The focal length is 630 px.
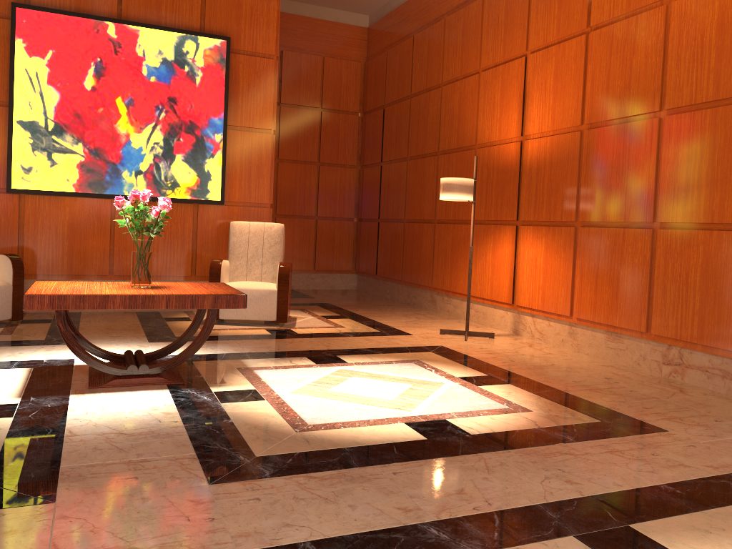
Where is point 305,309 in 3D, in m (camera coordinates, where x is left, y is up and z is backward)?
(0.69, -0.68, -7.22)

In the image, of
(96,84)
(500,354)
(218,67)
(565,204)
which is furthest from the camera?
(218,67)

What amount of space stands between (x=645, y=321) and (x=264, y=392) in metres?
2.81

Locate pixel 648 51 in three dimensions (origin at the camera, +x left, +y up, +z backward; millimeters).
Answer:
(-2067, 1447, -4644)

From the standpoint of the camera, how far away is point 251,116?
22.2 feet

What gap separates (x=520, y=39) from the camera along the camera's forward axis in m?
6.06

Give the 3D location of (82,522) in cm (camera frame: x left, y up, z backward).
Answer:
(88, -85, -197)

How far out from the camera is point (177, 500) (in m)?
2.16

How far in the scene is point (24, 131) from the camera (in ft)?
19.3

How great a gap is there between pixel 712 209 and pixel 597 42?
1766 mm

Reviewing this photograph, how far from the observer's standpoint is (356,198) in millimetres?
9663

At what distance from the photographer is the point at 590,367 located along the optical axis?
4.69 meters

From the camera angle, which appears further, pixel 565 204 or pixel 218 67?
pixel 218 67

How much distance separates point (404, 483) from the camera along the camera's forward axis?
2.39 m

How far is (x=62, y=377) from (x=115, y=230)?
112 inches

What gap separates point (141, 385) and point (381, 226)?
5.58 meters

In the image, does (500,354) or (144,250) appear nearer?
(144,250)

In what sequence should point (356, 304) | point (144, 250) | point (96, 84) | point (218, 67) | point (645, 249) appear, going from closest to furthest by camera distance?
point (144, 250)
point (645, 249)
point (96, 84)
point (218, 67)
point (356, 304)

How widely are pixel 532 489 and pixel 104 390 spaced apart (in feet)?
7.65

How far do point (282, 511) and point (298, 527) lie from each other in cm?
13

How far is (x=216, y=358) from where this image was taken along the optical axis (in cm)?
442

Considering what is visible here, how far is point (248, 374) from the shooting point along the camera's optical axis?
158 inches
